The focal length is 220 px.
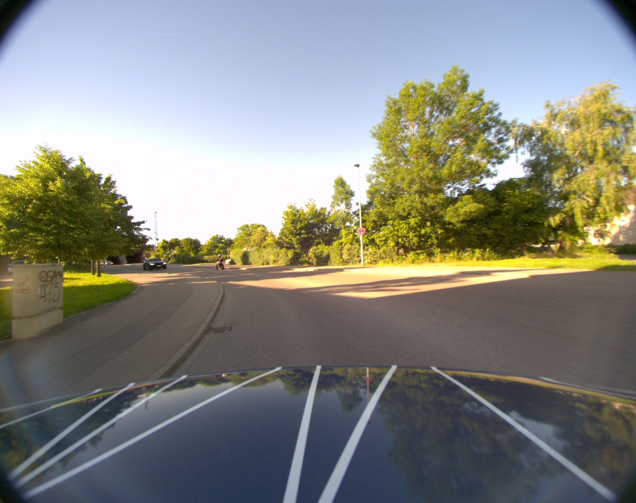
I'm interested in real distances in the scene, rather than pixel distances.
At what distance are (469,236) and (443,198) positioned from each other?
518cm

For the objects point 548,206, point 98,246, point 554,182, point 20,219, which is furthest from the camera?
point 548,206

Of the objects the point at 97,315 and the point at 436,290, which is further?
the point at 436,290

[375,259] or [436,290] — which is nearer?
[436,290]

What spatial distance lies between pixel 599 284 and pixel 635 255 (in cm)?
2833

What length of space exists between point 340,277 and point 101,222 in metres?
14.4

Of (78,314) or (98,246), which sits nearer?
(78,314)

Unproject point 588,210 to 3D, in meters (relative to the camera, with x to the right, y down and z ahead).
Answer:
(20.92, -3.41, 17.37)

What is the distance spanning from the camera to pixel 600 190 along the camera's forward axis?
15154mm

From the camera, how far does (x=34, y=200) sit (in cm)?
1069

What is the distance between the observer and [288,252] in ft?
87.6

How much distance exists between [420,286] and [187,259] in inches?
2057

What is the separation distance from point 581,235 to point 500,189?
692 centimetres

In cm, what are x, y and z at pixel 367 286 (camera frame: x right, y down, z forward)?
(212, 142, 985)

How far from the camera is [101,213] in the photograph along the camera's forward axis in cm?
1331

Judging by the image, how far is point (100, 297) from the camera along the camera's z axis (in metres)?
8.86

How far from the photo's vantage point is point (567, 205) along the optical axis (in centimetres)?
1527

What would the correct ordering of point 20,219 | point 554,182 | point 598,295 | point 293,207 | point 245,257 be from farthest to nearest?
1. point 245,257
2. point 293,207
3. point 554,182
4. point 20,219
5. point 598,295

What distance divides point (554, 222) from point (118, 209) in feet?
105

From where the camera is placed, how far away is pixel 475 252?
18.1 metres

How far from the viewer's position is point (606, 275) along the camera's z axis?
30.0 ft

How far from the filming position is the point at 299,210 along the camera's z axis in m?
24.1

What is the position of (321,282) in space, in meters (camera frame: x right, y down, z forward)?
(0.12, 1.50, 11.70)
